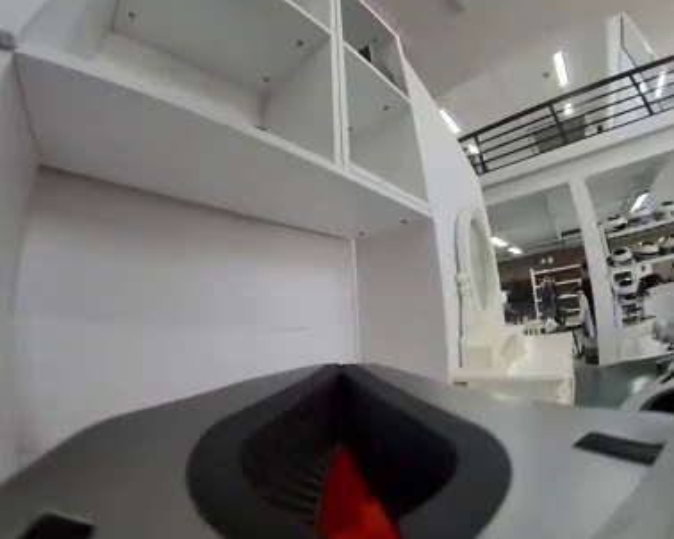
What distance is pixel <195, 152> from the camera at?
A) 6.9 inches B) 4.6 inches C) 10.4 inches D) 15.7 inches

C) 10.4 inches

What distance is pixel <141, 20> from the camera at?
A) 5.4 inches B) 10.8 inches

B) 10.8 inches

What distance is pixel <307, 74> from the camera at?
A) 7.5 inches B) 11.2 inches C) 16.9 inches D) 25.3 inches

C) 16.9 inches

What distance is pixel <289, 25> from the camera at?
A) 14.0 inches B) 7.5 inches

A) 14.0 inches

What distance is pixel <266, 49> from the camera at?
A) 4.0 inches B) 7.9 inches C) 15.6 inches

C) 15.6 inches

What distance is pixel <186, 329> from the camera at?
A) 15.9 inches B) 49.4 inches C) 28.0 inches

A) 15.9 inches

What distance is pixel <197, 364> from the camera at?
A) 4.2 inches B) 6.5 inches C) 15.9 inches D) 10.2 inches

C) 15.9 inches

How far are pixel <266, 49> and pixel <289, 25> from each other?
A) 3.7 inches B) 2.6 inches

B) 2.6 inches

